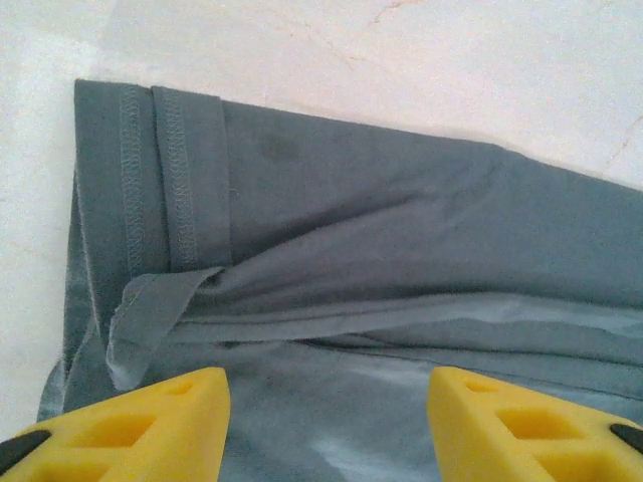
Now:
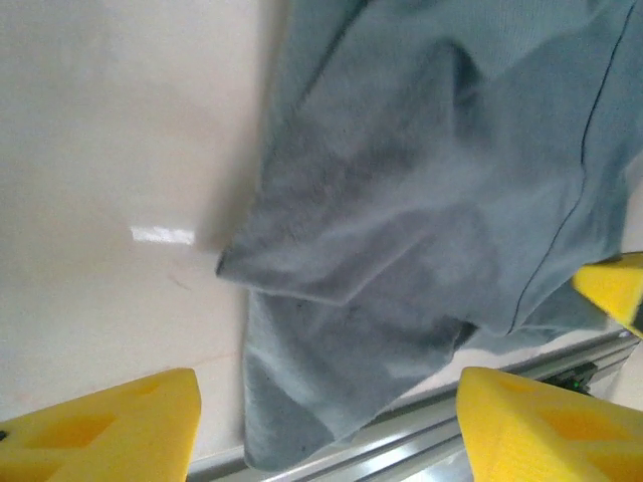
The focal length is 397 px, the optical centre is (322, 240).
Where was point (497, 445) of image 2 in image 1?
on the gripper
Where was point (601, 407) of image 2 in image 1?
on the gripper
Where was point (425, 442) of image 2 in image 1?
out of view
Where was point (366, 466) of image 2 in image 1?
out of view
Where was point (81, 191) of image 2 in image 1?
out of view
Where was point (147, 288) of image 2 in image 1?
out of view
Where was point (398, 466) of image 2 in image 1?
out of view
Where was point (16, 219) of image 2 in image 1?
out of view
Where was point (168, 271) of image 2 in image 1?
out of view
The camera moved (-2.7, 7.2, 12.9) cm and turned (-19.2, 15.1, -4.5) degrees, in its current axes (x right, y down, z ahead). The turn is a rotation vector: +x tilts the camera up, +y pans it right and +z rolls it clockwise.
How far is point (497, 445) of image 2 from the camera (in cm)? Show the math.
Same point in image 1: it moves with the camera, so can't triangulate
Depth by eye ≈ 7.4 cm
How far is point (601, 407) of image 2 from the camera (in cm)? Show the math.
Same point in image 1: it moves with the camera, so can't triangulate
Depth by eye ≈ 6.9 cm
